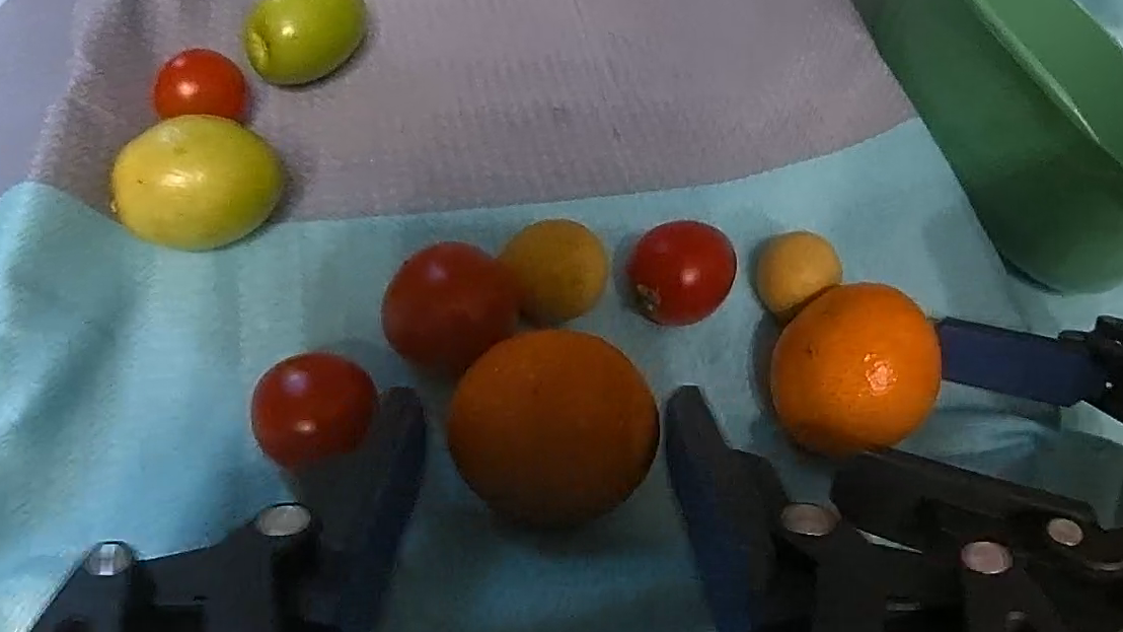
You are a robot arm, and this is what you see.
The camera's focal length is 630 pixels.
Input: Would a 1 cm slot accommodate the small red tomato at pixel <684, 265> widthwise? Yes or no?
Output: No
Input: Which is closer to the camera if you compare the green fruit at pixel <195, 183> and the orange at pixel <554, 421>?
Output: Closer: the orange
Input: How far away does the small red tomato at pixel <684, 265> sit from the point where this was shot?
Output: I'd say 15.3 cm.
